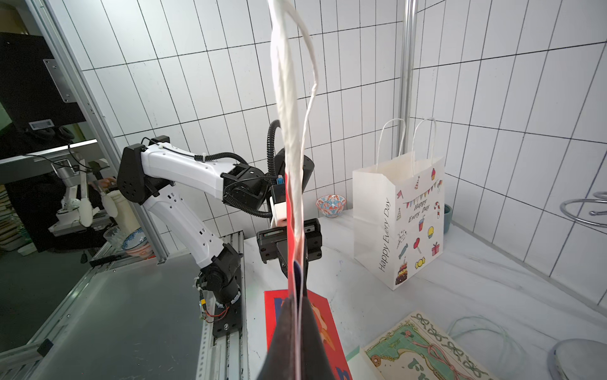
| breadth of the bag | 23.3 cm. |
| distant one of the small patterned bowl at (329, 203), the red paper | The small patterned bowl. |
